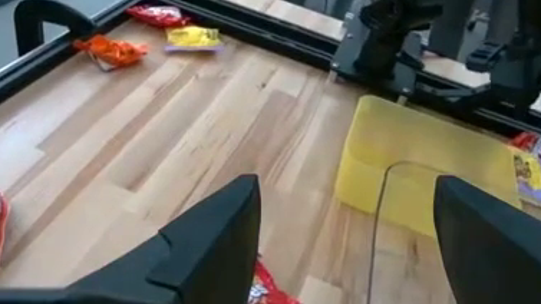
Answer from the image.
Input: whether the spot at pixel <59, 20> is farther from the viewer than the spot at pixel <99, 217>
(Y/N)
Output: Y
Input: What is the range offset of the spot at pixel <7, 49> behind the spot at pixel <49, 126> (m)?
Output: 1.545 metres
Input: Is the spot at pixel <319, 241> located more distant from the camera compared to the spot at pixel <125, 116>? (Y/N)
Output: N
Input: If I drew a straight line from the spot at pixel <319, 241> to the yellow tray at <422, 165>, how long would it be (m)?
Output: 0.130 metres
Input: Which lies at a shorter distance from the camera: the spot at pixel <429, 2> or the yellow tray at <422, 165>?
Output: The yellow tray at <422, 165>
Input: If you measured straight from the spot at pixel <125, 116> to the spot at pixel <7, 49> with a ruler, what would you get (m)?
Output: 1.832 metres
